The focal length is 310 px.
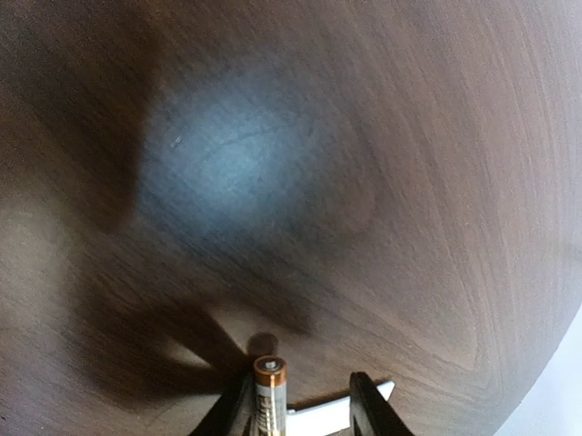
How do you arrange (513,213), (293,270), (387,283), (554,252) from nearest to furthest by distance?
(293,270) → (387,283) → (513,213) → (554,252)

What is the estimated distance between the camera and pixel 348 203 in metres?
0.091

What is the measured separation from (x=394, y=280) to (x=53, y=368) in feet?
0.395

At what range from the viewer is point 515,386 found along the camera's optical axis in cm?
32.5

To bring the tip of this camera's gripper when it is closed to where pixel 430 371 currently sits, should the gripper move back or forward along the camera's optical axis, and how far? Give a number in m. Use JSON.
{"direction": "forward", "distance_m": 0.061}

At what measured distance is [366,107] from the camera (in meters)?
0.084

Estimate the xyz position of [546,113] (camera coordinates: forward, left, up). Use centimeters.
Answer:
(13.9, -15.4, 7.2)

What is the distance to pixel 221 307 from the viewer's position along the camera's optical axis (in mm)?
82

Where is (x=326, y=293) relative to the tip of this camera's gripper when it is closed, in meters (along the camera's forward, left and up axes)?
(0.005, -0.008, 0.031)

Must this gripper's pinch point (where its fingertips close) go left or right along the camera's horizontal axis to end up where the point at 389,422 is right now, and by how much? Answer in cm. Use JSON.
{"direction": "right", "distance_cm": 2.1}

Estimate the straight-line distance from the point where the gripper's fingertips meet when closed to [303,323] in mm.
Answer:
22

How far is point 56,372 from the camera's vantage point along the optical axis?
0.065 meters

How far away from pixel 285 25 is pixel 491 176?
4.45 inches

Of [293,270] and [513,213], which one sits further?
[513,213]

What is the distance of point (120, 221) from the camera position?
0.210 feet

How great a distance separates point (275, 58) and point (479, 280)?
0.483ft

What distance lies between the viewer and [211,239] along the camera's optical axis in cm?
7.6

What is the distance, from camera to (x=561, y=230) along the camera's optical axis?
0.677 ft

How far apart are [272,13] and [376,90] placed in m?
0.038

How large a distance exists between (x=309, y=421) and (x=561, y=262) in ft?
0.985

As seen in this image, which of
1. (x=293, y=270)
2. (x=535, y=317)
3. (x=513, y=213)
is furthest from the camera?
(x=535, y=317)

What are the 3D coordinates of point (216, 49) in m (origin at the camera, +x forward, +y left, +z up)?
(0.062, 0.019, 0.042)

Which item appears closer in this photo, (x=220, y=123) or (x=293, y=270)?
(x=220, y=123)

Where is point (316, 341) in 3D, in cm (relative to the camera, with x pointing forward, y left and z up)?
(10.3, -0.6, -4.0)

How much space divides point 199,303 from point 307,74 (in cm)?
6.8

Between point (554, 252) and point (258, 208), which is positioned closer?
point (258, 208)

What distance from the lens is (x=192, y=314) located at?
79mm
